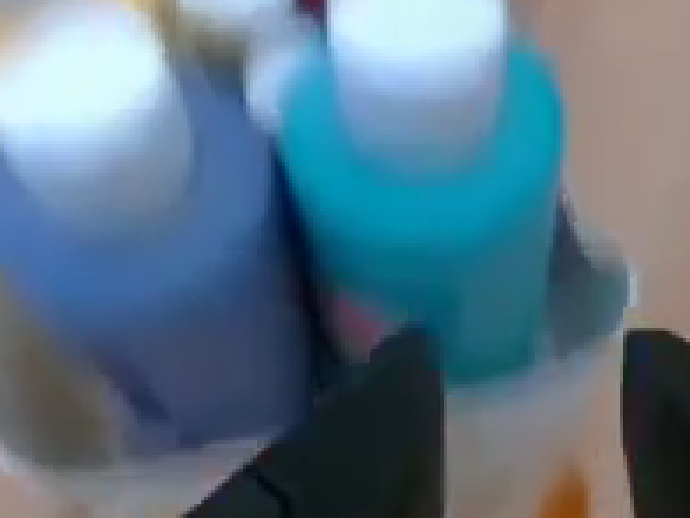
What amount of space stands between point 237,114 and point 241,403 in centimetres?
5.9

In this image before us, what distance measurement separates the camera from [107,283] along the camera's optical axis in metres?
0.182

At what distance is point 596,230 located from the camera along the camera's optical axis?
0.335 meters

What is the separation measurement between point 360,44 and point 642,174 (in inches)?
7.77

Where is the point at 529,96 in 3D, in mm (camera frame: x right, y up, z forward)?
(32, 28, 191)

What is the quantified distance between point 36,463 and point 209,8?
103 mm

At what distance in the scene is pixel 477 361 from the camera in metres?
0.226

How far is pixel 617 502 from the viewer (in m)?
0.297

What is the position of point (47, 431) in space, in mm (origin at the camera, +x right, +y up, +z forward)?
(-61, -36, 245)

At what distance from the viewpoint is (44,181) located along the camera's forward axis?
0.554 feet

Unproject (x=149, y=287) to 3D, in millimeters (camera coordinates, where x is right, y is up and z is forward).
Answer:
(-30, -4, 182)

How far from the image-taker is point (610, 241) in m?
0.333

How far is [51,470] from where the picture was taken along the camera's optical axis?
236 millimetres

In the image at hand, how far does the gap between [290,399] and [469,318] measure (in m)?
0.047

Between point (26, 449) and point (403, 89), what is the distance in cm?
12.0

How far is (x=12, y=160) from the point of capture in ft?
0.556

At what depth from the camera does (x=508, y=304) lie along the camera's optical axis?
0.690 ft

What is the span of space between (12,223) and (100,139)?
29mm
